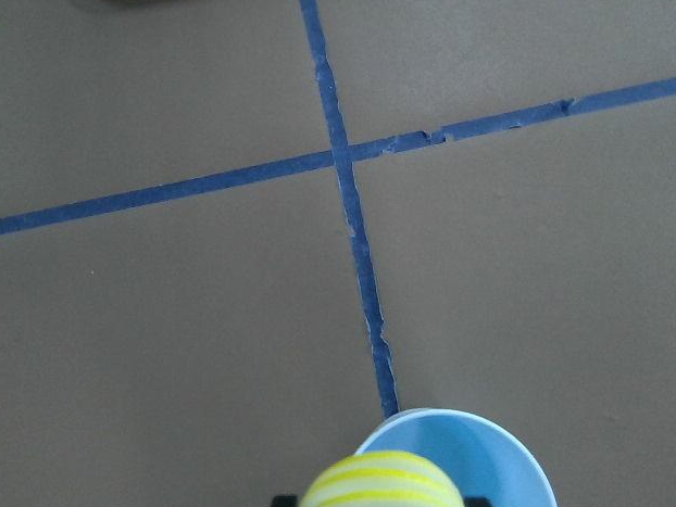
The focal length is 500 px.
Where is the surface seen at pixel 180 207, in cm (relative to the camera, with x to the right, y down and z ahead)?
(-9.0, -2.6, 28.7)

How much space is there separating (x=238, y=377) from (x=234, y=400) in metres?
0.012

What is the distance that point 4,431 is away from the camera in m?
0.274

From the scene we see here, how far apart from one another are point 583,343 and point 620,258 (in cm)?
4.9

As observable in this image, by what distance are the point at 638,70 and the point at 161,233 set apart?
0.933 ft

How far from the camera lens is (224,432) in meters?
0.265

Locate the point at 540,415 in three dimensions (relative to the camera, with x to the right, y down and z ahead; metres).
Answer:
(0.103, 0.082, 0.255)

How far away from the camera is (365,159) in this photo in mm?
284

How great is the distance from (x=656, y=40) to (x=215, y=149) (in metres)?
0.259

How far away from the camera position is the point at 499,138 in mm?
280

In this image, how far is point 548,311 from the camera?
0.263 meters

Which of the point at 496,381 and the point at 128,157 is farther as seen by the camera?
the point at 128,157

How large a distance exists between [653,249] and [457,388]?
0.127 metres

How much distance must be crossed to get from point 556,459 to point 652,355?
0.237 feet

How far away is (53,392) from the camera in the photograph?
275 mm

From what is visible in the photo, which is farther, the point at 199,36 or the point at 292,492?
the point at 199,36

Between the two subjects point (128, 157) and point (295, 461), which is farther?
point (128, 157)

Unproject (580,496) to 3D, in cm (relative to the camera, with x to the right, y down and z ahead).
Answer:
(12.0, 12.0, 24.7)

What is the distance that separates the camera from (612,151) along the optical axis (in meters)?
0.274

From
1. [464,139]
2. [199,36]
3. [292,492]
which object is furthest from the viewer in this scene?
[199,36]

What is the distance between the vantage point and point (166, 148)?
29.4cm

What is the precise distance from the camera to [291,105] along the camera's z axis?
0.958 ft

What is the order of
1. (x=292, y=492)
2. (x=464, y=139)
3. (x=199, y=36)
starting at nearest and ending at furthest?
(x=292, y=492)
(x=464, y=139)
(x=199, y=36)
